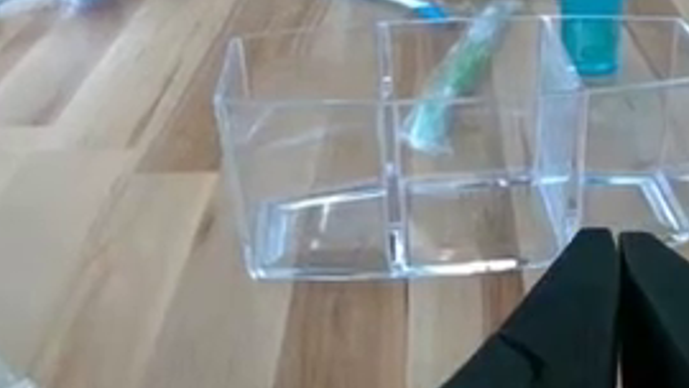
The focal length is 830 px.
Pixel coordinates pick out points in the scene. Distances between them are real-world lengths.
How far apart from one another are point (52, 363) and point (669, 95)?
315 mm

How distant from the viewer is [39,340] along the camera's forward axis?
1.185 feet

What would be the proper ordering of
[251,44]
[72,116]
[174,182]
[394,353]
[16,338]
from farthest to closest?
1. [251,44]
2. [72,116]
3. [174,182]
4. [16,338]
5. [394,353]

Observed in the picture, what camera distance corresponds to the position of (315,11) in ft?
2.008

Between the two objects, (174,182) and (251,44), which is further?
(251,44)

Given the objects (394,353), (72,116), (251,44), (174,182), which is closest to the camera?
(394,353)

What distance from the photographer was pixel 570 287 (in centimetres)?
8.4

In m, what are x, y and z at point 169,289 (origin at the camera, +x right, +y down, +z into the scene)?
(-0.069, 0.039, 0.370)

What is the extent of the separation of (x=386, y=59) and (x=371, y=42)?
0.128 ft

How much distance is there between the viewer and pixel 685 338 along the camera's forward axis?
70mm

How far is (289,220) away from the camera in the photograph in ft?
1.284

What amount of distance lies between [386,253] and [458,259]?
0.031 meters

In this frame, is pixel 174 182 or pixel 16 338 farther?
pixel 174 182

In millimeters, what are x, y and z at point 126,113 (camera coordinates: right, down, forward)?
(-119, -46, 502)

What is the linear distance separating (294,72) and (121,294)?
0.203 metres

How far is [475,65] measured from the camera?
19.70 inches

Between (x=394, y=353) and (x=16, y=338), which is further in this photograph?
(x=16, y=338)

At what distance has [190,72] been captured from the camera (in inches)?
21.16

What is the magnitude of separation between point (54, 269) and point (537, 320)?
34.4cm

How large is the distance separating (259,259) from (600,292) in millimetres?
295

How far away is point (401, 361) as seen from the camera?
32.4 cm

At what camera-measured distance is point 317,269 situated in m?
0.365

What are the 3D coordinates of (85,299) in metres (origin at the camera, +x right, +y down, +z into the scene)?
(-0.102, 0.042, 0.373)
